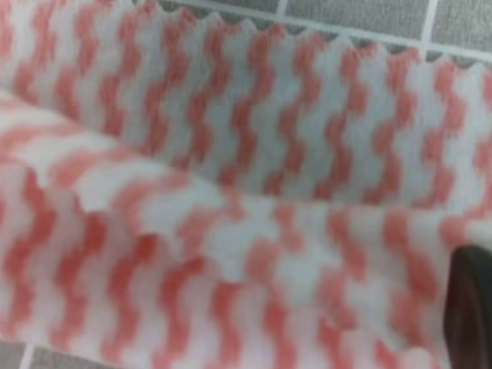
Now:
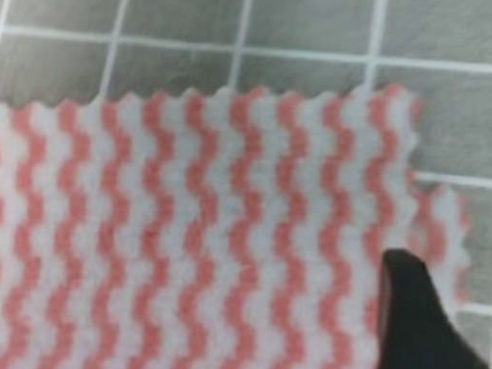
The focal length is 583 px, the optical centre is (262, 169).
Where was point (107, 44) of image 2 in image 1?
out of view
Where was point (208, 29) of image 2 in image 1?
out of view
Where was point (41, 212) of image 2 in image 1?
[89, 61]
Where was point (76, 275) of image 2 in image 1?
[124, 126]
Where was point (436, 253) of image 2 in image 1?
out of view
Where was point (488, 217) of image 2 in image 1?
out of view
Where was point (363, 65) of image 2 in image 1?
out of view
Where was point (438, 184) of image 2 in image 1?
out of view
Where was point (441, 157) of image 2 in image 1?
out of view
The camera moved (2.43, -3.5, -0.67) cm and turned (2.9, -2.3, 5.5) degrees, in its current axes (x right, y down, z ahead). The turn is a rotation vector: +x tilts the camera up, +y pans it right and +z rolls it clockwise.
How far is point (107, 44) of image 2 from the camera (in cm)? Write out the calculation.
Match in image 1: out of view, so can't triangulate
Depth ~ 22.2 cm
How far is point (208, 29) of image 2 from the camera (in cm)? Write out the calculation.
Match in image 1: out of view, so can't triangulate
Depth ~ 21.8 cm
